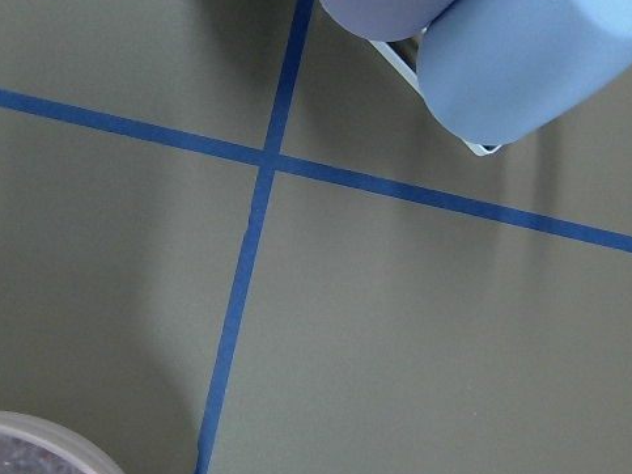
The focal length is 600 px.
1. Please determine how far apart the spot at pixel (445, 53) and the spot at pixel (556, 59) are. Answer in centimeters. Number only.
6.1
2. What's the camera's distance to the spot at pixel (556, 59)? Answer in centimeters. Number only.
24.4
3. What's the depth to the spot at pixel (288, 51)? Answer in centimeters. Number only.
36.9
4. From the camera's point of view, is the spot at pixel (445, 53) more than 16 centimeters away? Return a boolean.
True
